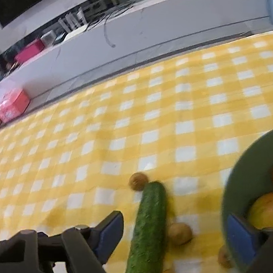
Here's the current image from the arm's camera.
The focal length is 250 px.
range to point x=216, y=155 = 335 millimeters
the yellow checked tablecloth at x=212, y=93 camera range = 432 millimeters
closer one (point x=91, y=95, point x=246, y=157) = point x=246, y=157
